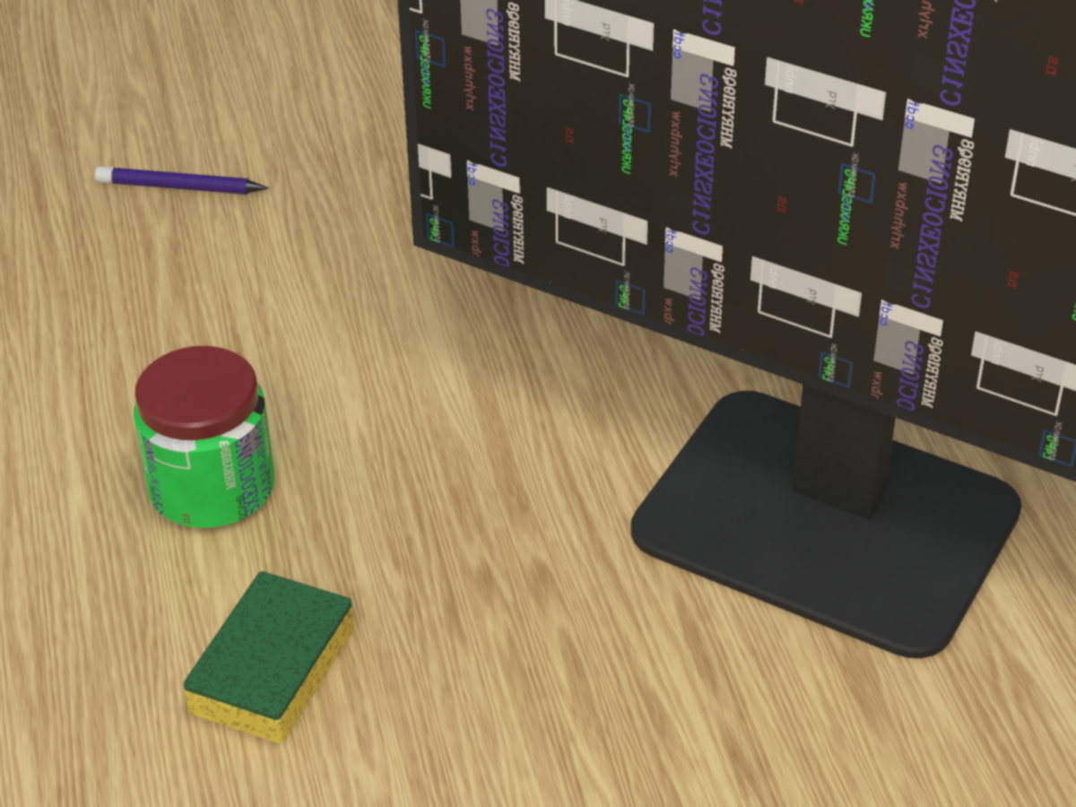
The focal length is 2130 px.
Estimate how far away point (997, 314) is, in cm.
121.0
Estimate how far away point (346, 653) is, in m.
1.32
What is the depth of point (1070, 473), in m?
1.26
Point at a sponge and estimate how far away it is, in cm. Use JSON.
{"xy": [269, 656], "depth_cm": 127.7}
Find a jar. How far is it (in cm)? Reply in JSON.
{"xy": [203, 437], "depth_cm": 133.8}
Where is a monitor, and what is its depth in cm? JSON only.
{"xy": [790, 255], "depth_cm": 126.2}
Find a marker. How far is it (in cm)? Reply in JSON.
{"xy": [177, 180], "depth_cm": 165.6}
